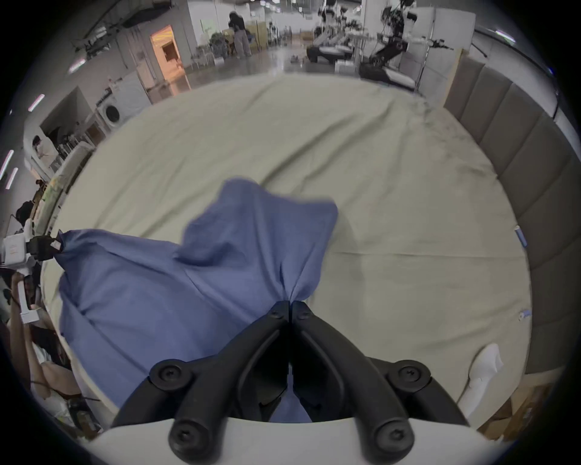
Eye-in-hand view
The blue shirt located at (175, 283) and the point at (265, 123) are 13.1 in apart.
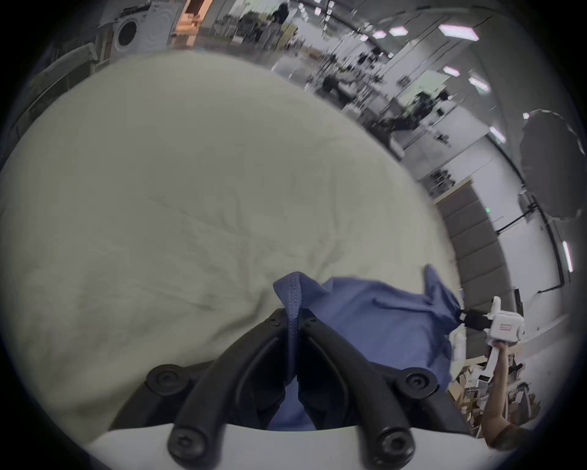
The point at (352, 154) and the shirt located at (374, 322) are 17.9 in apart.
